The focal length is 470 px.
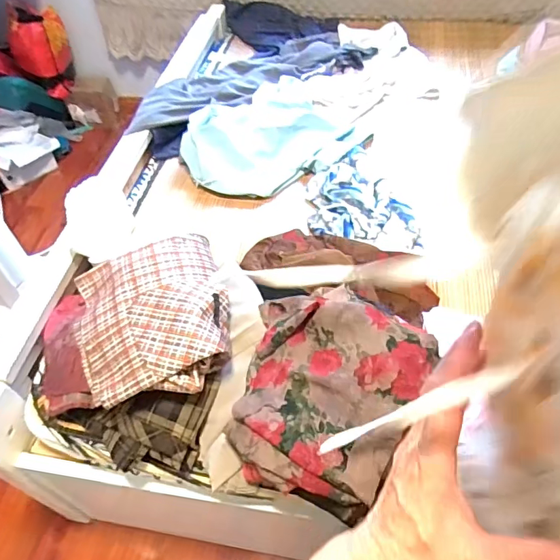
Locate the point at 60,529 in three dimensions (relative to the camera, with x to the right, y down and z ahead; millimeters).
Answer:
(-492, 561, 1063)

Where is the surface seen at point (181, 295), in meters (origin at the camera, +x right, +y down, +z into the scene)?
(-0.146, 0.023, 0.705)

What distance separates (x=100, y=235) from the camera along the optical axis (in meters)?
0.941

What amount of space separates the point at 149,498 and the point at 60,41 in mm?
1594

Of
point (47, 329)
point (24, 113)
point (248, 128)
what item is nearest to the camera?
point (47, 329)

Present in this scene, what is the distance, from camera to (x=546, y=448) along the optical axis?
0.930 feet

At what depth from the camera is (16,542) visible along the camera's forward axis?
1069mm

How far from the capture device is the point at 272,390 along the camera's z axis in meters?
0.648

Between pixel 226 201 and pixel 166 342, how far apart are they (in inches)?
18.07

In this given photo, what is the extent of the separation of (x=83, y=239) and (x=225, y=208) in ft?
0.977

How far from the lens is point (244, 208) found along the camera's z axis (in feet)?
3.405

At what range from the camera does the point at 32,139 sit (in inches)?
69.14

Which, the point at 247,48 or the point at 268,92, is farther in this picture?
the point at 247,48

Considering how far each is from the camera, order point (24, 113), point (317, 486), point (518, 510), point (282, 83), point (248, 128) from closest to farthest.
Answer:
point (518, 510)
point (317, 486)
point (248, 128)
point (282, 83)
point (24, 113)

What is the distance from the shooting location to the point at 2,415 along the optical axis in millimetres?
725

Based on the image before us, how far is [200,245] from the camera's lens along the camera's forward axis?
0.813 m

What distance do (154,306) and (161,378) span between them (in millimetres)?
111

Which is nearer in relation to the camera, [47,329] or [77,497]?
[47,329]

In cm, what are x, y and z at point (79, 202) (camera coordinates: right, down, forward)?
(-40.0, -15.5, 94.5)

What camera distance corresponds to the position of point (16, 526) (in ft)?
3.558

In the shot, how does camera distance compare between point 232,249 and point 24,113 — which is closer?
point 232,249

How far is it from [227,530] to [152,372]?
0.549 metres

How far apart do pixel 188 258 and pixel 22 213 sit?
1155 mm
